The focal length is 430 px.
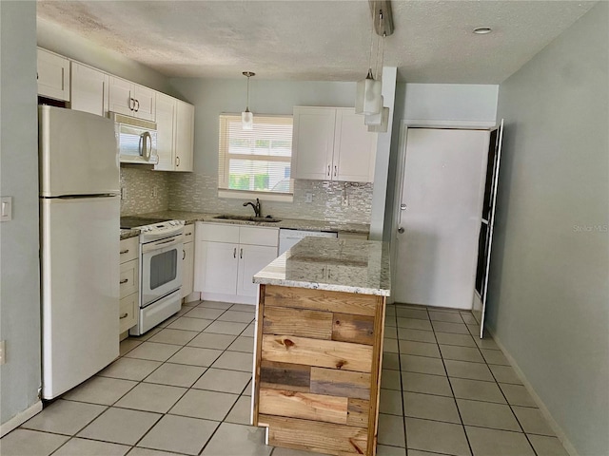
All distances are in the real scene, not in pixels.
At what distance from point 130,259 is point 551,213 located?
3005mm

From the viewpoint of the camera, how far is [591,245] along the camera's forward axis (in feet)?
7.23

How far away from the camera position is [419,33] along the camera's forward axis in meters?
2.94

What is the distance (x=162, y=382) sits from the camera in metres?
2.77

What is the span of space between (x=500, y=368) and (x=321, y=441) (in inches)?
73.3

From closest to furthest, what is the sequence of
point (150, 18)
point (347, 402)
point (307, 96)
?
point (347, 402)
point (150, 18)
point (307, 96)

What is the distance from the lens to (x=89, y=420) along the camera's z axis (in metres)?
2.32

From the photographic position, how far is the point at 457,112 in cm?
454

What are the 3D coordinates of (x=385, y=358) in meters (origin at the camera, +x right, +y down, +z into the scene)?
(0.64, 1.03, 3.36)

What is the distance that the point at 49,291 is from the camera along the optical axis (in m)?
2.34

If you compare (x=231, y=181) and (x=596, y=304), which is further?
(x=231, y=181)

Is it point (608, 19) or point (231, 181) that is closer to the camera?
point (608, 19)

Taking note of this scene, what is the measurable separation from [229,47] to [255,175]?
5.47 feet

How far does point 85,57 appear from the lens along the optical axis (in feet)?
11.7

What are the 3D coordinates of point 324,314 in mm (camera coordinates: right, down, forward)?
(98, 418, 2055)

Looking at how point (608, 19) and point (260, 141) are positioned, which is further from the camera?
point (260, 141)

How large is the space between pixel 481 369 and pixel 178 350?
2327 mm

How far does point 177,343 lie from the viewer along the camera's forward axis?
3412 mm

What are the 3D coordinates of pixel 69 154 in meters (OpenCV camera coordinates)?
(-1.32, -0.41, 2.41)

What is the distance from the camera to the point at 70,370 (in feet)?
8.26

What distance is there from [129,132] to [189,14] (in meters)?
1.12

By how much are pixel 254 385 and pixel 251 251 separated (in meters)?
2.32

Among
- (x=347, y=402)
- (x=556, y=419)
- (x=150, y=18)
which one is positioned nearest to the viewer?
(x=347, y=402)
